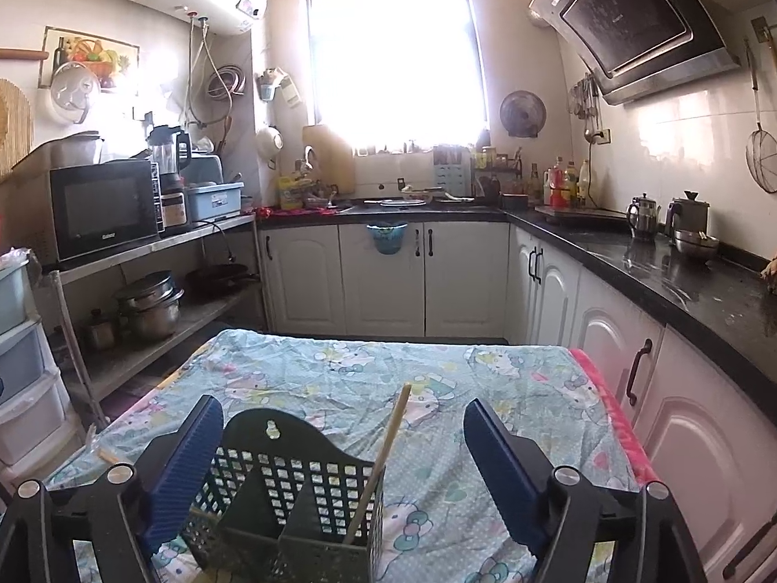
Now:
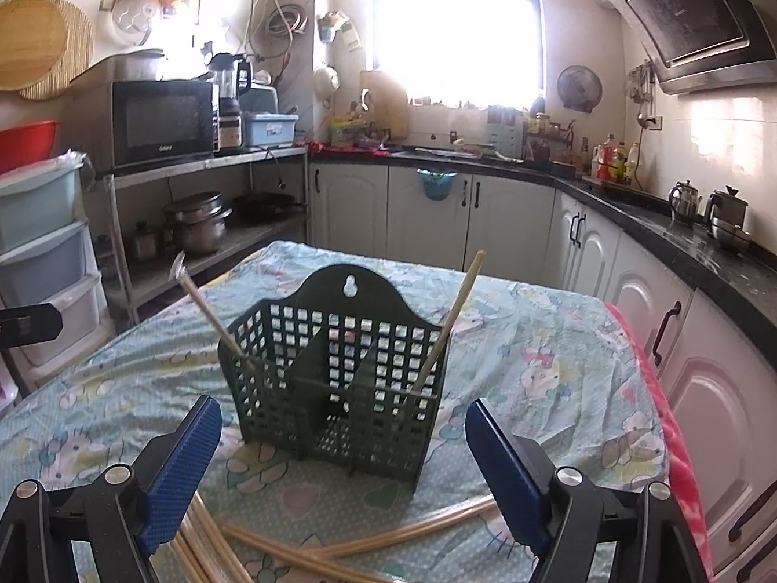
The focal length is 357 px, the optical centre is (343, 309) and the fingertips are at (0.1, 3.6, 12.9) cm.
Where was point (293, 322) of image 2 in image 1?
[226, 460]
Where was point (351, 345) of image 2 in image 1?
[286, 480]
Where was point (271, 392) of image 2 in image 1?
[211, 535]
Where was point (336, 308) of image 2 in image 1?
[264, 449]
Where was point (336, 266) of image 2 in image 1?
[255, 410]
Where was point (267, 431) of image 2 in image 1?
[220, 560]
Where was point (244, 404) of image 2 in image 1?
[192, 541]
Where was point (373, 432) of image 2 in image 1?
[317, 565]
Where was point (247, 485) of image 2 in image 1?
out of view
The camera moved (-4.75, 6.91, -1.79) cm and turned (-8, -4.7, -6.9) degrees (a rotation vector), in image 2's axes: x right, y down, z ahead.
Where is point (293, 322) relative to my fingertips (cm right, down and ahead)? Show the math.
In image 1: (226, 460)
Lens distortion: too large to triangulate
Depth by eye ≈ 32.9 cm
Right of the camera = (x - centre x) * depth / focal length = (293 - 343) * 32.9 / 357 = -4.6 cm
Down from the camera = (y - centre y) * depth / focal length = (322 - 309) * 32.9 / 357 = 1.2 cm
Offset = (right, down, depth) - fingertips = (-4.6, 1.2, 32.9) - (0.1, 3.6, 12.9) = (-4.7, -2.4, 20.0) cm
If I closed now, would that point be between the fingertips? no
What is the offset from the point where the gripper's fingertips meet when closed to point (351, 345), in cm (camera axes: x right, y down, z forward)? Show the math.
In image 1: (286, 480)
Lens distortion: too large to triangulate
Depth by eye ≈ 31.9 cm
Right of the camera = (x - centre x) * depth / focal length = (351 - 343) * 31.9 / 357 = 0.7 cm
Down from the camera = (y - centre y) * depth / focal length = (345 - 309) * 31.9 / 357 = 3.2 cm
Offset = (right, down, depth) - fingertips = (0.7, 3.2, 31.9) - (0.1, 3.6, 12.9) = (0.6, -0.4, 19.0) cm
If I closed now, would that point be between the fingertips? no
